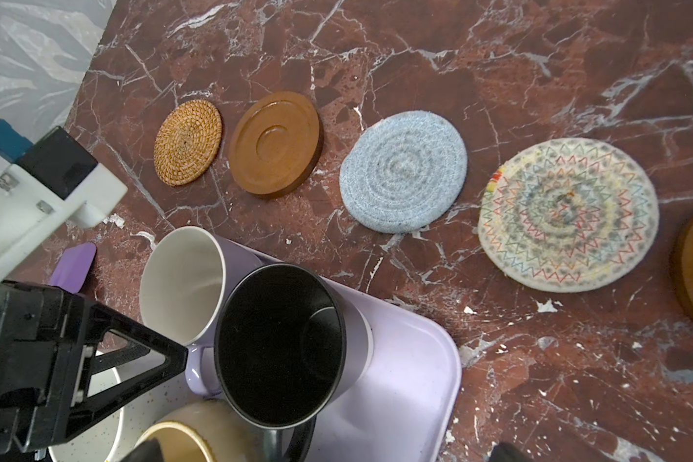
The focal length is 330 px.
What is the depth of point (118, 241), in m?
0.429
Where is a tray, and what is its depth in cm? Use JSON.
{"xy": [382, 426], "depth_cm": 25.6}
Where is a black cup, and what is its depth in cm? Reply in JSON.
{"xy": [288, 362], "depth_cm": 26.8}
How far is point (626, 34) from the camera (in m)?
0.245
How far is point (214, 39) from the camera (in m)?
0.432
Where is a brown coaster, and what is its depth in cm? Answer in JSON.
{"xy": [275, 149], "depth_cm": 34.8}
